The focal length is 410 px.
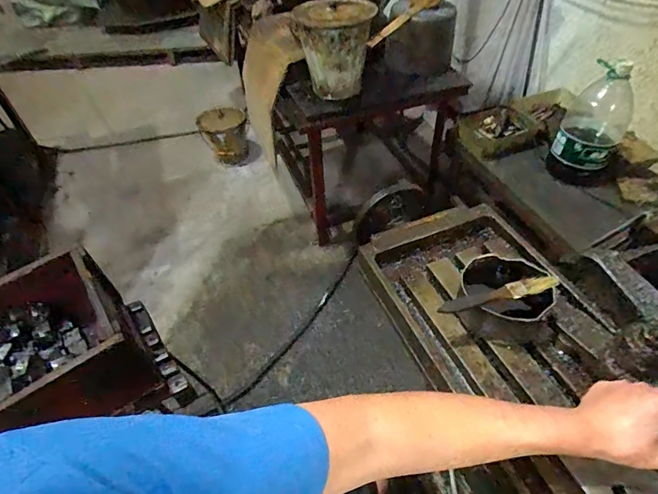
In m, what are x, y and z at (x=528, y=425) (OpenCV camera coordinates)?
(0.175, 0.156, 0.362)

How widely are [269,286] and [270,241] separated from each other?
0.742 feet

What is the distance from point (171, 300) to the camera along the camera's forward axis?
5.468ft

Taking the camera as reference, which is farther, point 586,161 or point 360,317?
point 360,317

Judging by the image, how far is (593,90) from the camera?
4.018 ft

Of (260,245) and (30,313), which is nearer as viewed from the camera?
(30,313)

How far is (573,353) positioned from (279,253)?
1.427 m

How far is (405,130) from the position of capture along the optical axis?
2.496 meters

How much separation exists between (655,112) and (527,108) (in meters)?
0.420

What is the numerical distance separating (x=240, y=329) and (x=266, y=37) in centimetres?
122.6

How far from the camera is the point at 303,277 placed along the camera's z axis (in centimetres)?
176.5

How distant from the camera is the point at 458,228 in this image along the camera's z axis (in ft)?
2.221

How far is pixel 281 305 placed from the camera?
164.5 centimetres

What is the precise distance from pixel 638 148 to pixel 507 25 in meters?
0.858

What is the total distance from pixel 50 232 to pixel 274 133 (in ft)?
4.002

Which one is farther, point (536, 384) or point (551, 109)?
point (551, 109)

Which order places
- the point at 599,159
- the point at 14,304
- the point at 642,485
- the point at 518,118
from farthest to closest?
the point at 518,118 → the point at 599,159 → the point at 14,304 → the point at 642,485

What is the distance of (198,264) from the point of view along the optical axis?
1.783m

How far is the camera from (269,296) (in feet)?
5.519

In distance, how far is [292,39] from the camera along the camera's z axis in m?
1.325

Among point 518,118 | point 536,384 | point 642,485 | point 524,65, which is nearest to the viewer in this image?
point 642,485

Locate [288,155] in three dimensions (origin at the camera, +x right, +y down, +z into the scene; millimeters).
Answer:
(-234, -524, 2377)

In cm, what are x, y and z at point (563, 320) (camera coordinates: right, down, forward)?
(28.7, 9.0, 50.7)
